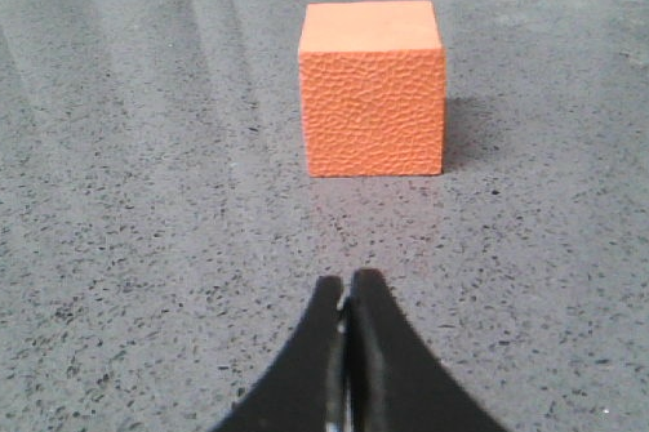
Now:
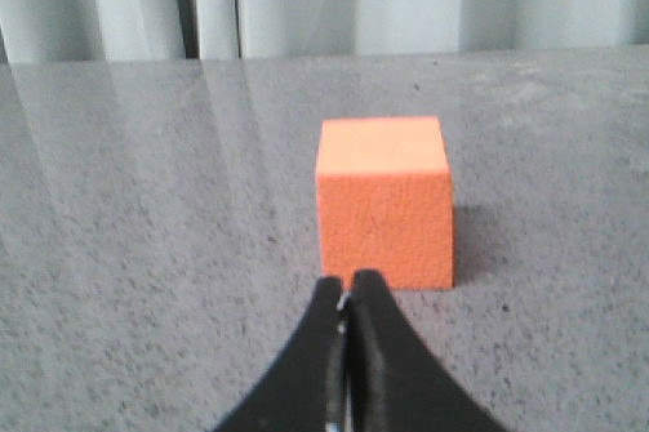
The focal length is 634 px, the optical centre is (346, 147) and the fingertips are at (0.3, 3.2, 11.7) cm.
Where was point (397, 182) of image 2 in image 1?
[386, 61]
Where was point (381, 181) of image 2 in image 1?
[368, 60]
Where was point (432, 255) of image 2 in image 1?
[421, 139]
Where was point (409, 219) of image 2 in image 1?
[398, 100]
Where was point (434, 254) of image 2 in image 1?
[423, 137]
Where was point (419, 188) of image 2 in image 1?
[410, 68]
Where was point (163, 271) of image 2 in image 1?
[138, 157]
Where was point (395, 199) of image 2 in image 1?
[383, 79]
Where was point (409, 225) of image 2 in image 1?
[398, 106]
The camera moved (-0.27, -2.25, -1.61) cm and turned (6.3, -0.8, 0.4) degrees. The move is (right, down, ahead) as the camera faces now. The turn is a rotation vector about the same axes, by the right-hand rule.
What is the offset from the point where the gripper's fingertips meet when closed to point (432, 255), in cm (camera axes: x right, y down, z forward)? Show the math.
In image 1: (421, 139)
Lens distortion: small
Without the rotation = (421, 139) rotated by (-6.3, 0.8, -0.4) degrees = (431, 208)
Shift in y = 208 - 255 = -47 px
Pixels from centre = 208 - 147 = 61 px
Depth = (focal length * move down - pixels from centre * move ahead) / shift = (634 * (-2.25) - 61 * (-1.61)) / (-47) = (-1426.5 - (-98.21)) / (-47) = -1328.29 / (-47) = 28.3 cm
Right of the camera = (x - centre x) * depth / focal length = (432 - 346) * 28.3 / 634 = 3.8 cm
Down from the camera = (y - centre y) * depth / focal length = (255 - 147) * 28.3 / 634 = 4.8 cm
Offset = (right, down, depth) - fingertips = (3.8, 4.8, 28.3) - (0.3, 3.2, 11.7) = (3.5, 1.6, 16.6) cm
Between the fingers? no
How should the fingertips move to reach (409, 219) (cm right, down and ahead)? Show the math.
In image 1: (398, 100)
Lens distortion: small
Without the rotation = (398, 100) rotated by (-6.3, 0.8, -0.4) degrees = (407, 169)
Shift in y = 169 - 219 = -50 px
Pixels from centre = 169 - 147 = 22 px
Depth = (focal length * move down - pixels from centre * move ahead) / shift = (634 * (-2.25) - 22 * (-1.61)) / (-50) = (-1426.5 - (-35.42)) / (-50) = -1391.08 / (-50) = 27.8 cm
Right of the camera = (x - centre x) * depth / focal length = (409 - 346) * 27.8 / 634 = 2.8 cm
Down from the camera = (y - centre y) * depth / focal length = (219 - 147) * 27.8 / 634 = 3.2 cm
Offset = (right, down, depth) - fingertips = (2.8, 3.2, 27.8) - (0.3, 3.2, 11.7) = (2.5, 0.0, 16.1) cm
Between the fingers? no
